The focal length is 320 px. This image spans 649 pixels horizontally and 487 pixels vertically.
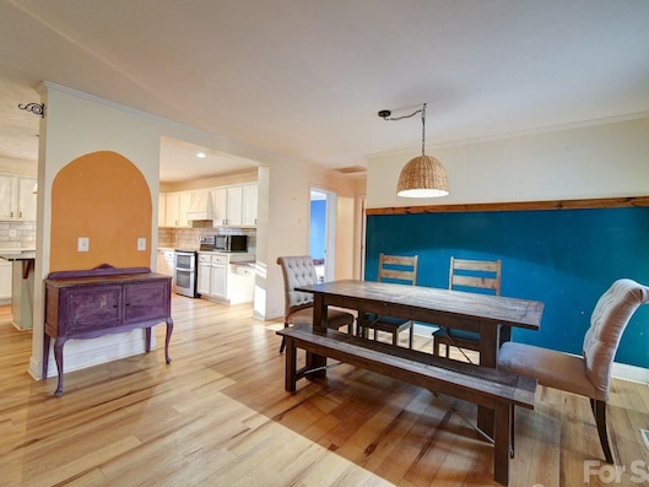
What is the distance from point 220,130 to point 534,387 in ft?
11.6

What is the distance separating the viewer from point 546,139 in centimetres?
334

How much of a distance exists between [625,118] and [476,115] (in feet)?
4.31

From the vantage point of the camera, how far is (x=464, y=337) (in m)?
2.63

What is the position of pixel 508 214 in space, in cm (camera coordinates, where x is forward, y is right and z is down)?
(354, 199, -32)

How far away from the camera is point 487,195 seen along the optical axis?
367cm

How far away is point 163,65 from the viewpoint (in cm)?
219

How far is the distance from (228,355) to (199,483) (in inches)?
65.7

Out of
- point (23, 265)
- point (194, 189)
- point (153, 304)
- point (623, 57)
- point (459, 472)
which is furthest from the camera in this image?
point (194, 189)

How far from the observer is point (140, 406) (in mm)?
2223

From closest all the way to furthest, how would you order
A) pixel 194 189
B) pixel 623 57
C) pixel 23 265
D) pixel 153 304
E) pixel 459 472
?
pixel 459 472, pixel 623 57, pixel 153 304, pixel 23 265, pixel 194 189

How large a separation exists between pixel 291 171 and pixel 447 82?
2.83 metres

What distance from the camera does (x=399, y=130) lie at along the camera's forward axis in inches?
137

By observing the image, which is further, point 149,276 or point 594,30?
point 149,276

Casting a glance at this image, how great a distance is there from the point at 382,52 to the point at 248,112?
1467mm

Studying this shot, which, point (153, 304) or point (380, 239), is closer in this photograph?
point (153, 304)

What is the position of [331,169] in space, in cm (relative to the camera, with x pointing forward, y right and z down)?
(556, 12, -128)

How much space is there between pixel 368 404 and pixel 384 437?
15.3 inches

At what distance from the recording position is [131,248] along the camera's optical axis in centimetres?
307

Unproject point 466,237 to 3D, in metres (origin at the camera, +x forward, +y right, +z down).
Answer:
(3.78, 1.65, -0.08)

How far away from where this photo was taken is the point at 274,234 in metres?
4.60

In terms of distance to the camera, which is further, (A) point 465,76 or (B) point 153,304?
(B) point 153,304

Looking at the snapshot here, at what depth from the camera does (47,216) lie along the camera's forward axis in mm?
2532
